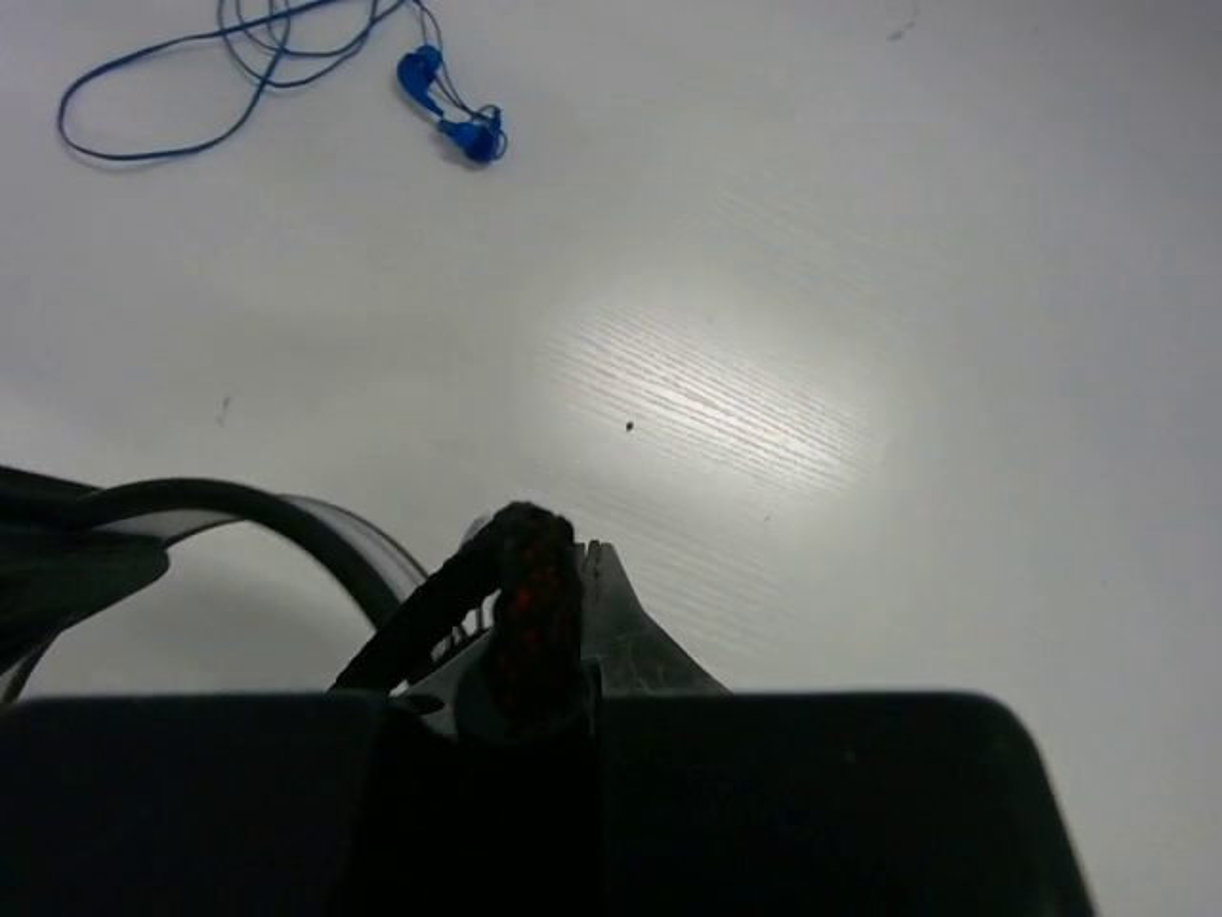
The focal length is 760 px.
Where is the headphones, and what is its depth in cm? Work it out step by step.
Position in the image: (482, 138)
Endpoints: (406, 55), (503, 153)
Size in the image = √((503 − 406)² + (153 − 55)²) = 138 px
True size ≈ 5.9 cm
Depth = focal length × true size / size in the image = 760 × 5.9 / 138 = 32.5 cm
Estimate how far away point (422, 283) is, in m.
0.34
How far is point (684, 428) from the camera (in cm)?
35.9
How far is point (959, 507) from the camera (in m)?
0.38
